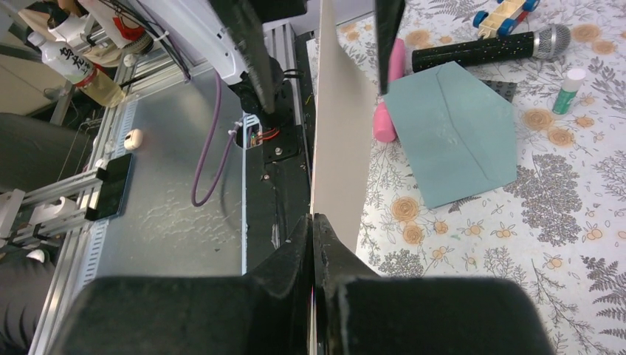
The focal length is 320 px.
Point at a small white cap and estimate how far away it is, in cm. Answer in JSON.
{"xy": [574, 78], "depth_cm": 39.5}
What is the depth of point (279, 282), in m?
0.07
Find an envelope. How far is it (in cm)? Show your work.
Location: (450, 114)
Edge pixels: (403, 148), (513, 111)
Size in pixels = √((513 − 403)² + (148 − 111)²) = 116 px
Real size ≈ 16.4 cm
Depth = focal length × real size / size in pixels = 320 × 16.4 / 116 = 45.2 cm
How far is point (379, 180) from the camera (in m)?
0.51
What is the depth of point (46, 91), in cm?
247.1
